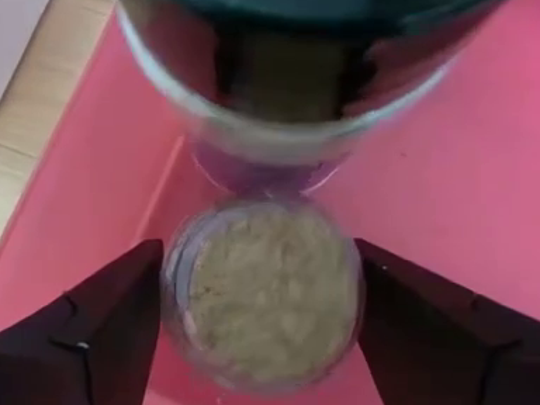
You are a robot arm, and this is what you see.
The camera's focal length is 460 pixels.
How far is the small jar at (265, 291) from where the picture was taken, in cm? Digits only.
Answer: 8.4
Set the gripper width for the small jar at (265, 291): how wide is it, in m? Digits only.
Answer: 0.038
